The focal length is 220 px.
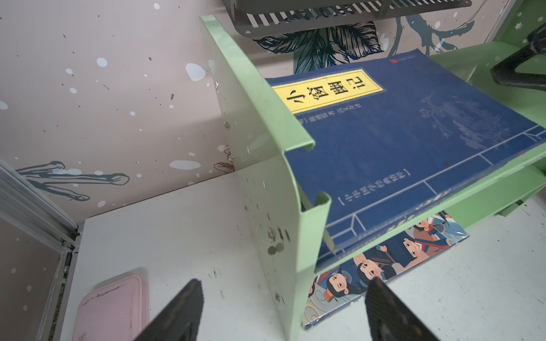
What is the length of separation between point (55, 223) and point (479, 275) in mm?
818

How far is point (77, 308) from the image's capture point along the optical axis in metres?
0.379

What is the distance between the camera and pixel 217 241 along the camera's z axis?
44.1cm

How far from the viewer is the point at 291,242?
96mm

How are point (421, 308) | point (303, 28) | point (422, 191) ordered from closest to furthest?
point (422, 191) → point (303, 28) → point (421, 308)

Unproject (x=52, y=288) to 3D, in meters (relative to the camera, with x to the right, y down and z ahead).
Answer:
(-0.425, 0.213, 0.447)

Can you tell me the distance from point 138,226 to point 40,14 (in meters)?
0.350

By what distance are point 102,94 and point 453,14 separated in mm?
808

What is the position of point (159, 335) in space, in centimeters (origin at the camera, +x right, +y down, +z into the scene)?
(-3.3, 4.6, 6.7)

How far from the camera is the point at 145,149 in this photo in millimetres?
458

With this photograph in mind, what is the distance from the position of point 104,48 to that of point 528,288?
0.785 metres

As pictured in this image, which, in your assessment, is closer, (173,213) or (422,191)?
(422,191)

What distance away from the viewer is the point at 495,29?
1.955ft

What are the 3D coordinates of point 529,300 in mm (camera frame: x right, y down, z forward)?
(430, 204, 346)

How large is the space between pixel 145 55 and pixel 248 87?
0.351 metres

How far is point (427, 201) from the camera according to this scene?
0.113 meters

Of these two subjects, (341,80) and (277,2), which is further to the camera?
(277,2)

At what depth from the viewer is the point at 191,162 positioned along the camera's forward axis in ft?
1.700

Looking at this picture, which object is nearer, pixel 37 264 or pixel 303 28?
pixel 303 28

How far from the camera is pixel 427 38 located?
0.544 meters

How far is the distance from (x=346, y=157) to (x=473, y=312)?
16.37 inches

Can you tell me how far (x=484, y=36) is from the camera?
1.976 ft

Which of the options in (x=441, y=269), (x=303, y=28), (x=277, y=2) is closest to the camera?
(x=277, y=2)
